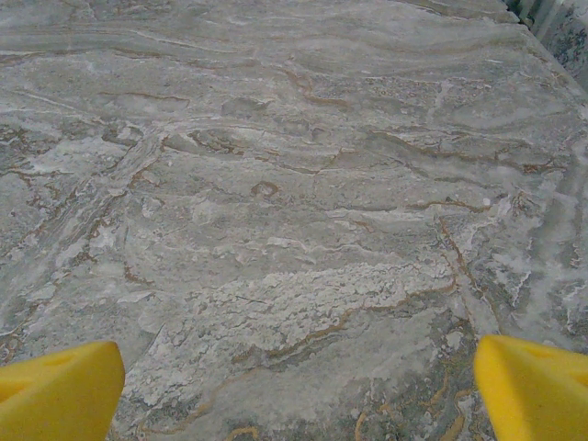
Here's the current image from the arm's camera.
Question: Is pixel 223,13 set back farther from the camera than pixel 248,243? True or false?
Answer: true

